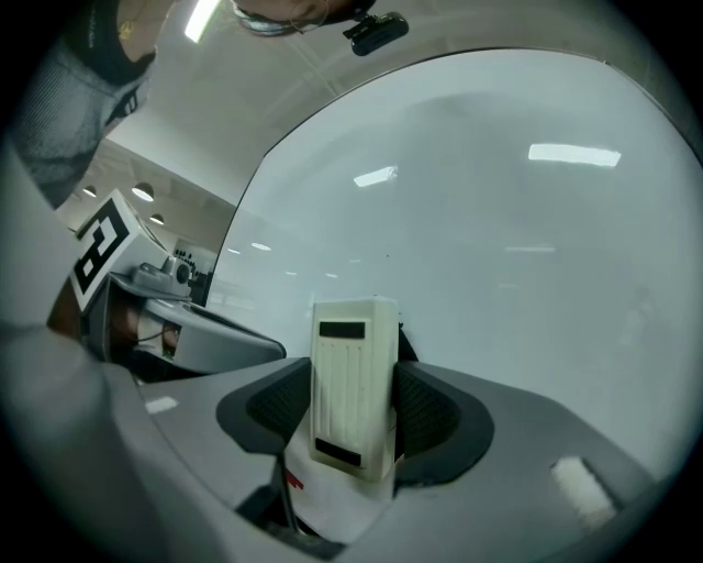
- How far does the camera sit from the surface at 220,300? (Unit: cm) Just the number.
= 45.3
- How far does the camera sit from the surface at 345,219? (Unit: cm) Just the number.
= 21.7
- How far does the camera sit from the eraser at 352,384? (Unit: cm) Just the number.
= 8.0
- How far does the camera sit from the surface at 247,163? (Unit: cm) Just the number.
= 208.7
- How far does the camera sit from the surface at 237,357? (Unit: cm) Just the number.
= 9.5
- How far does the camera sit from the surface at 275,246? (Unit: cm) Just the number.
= 31.1
